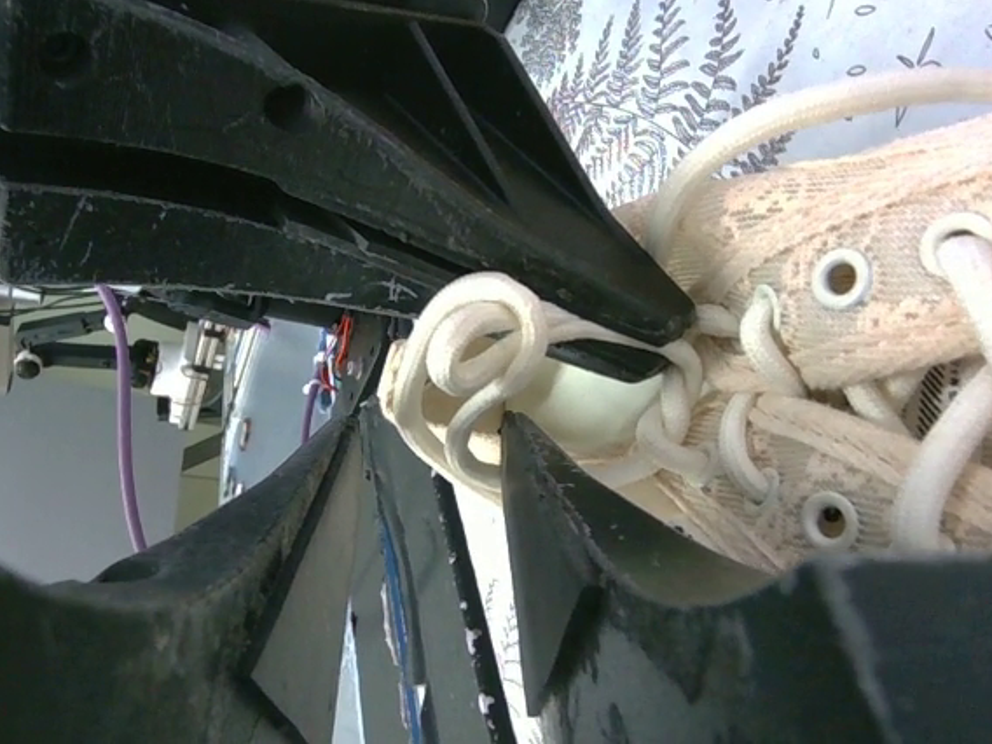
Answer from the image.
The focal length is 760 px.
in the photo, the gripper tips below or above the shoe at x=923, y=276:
below
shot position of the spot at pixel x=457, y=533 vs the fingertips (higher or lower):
lower
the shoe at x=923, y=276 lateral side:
right
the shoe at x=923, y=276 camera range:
4 inches
